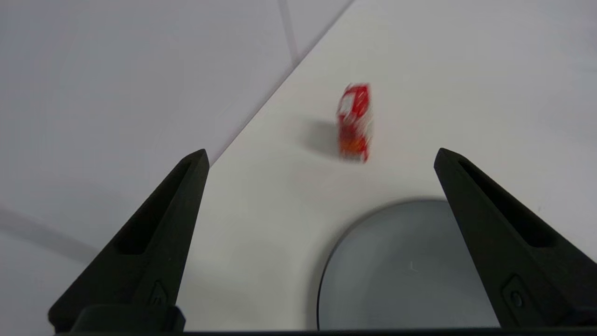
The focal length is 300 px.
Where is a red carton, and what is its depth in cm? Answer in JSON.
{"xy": [355, 122], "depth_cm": 33.8}
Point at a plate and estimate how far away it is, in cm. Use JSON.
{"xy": [405, 266], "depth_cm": 30.4}
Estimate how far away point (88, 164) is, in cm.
29.8
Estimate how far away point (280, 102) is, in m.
0.48
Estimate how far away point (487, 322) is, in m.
0.27
